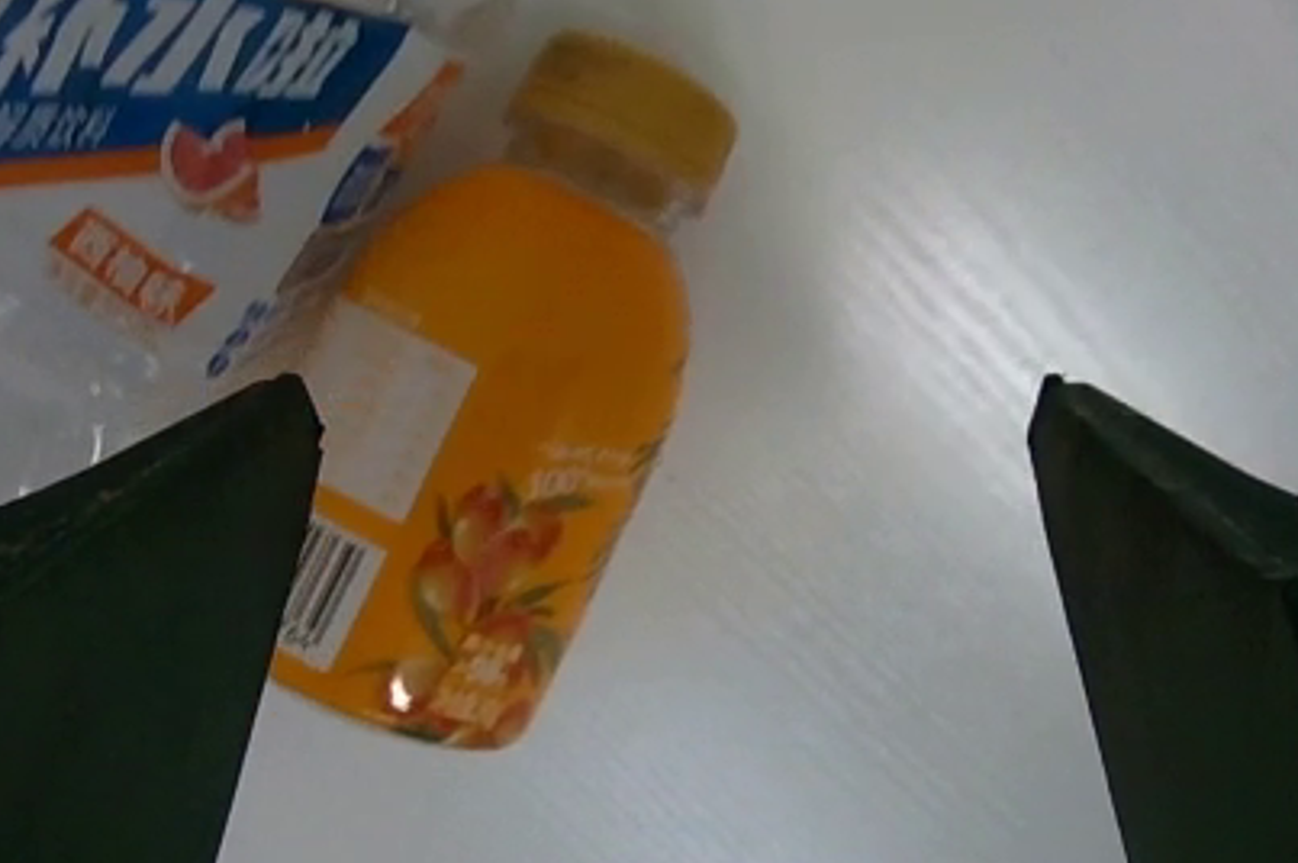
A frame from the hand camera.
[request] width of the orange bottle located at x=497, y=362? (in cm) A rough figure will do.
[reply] 6 cm
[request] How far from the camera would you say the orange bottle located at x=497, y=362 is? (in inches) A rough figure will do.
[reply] 8 in
